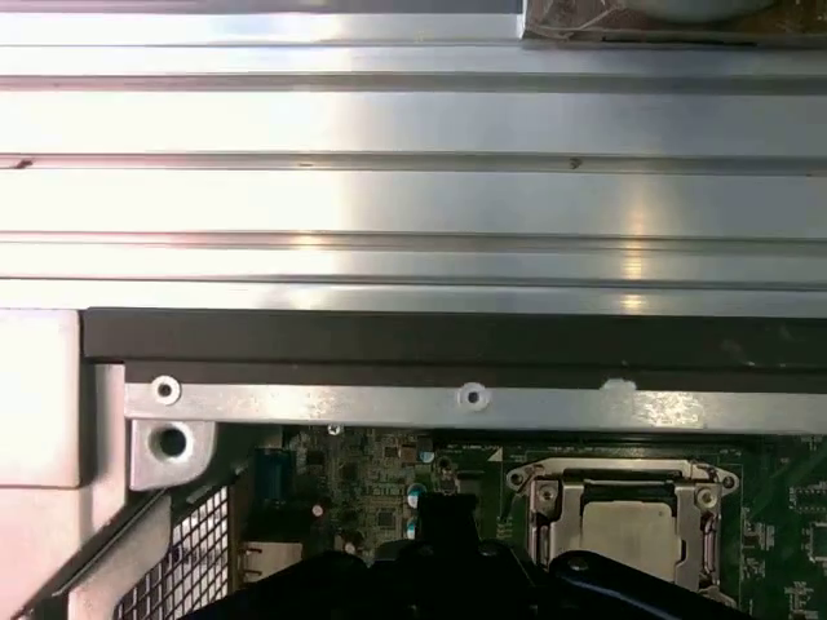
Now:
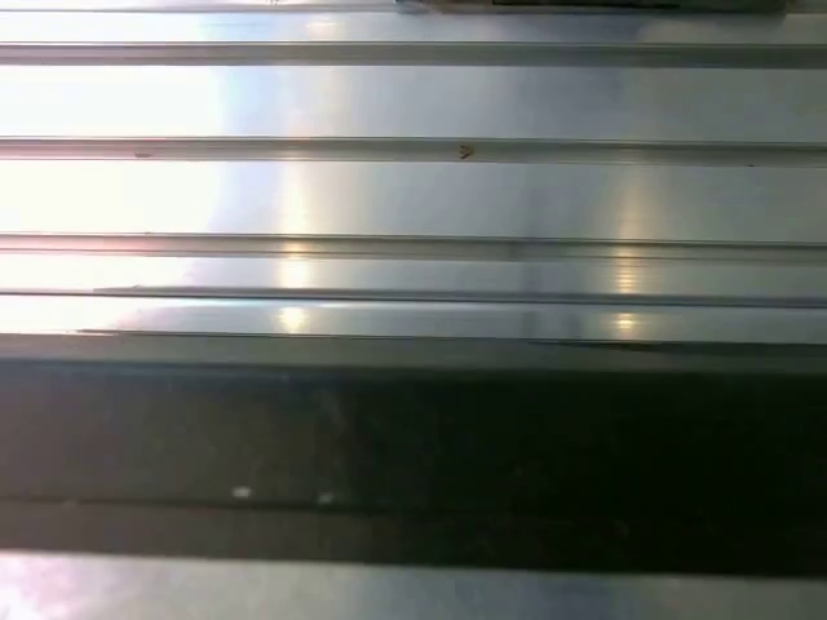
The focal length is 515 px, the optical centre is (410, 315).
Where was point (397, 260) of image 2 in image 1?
[520, 251]
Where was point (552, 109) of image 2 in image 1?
[649, 129]
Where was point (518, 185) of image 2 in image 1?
[620, 191]
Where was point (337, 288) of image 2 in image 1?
[472, 273]
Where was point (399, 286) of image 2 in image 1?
[522, 271]
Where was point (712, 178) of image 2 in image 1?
[777, 186]
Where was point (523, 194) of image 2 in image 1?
[623, 198]
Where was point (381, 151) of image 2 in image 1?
[509, 163]
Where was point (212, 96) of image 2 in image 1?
[372, 116]
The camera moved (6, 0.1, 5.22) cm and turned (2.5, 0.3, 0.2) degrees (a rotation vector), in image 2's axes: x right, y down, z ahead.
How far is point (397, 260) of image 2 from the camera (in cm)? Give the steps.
Match in image 1: (520, 251)
Lens distortion: small
Without the rotation = (520, 251) rotated by (-2.5, -0.3, -0.2) degrees = (517, 273)
Parallax in x = 517 - 397 = 120 px
Pixels from centre = 517 - 410 = 107 px
Depth = (focal length * move right - pixels from centre * move ahead) / parallax = (515 * 6 - 107 * 5.22) / 120 = (3090 - 558.54) / 120 = 2531.46 / 120 = 21.1 cm
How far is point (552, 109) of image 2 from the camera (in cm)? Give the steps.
Match in image 1: (649, 129)
Lens distortion: small
Without the rotation = (649, 129) rotated by (-2.5, -0.3, -0.2) degrees = (642, 154)
Parallax in x = 642 - 552 = 90 px
Pixels from centre = 642 - 410 = 232 px
Depth = (focal length * move right - pixels from centre * move ahead) / parallax = (515 * 6 - 232 * 5.22) / 90 = (3090 - 1211.04) / 90 = 1878.96 / 90 = 20.9 cm
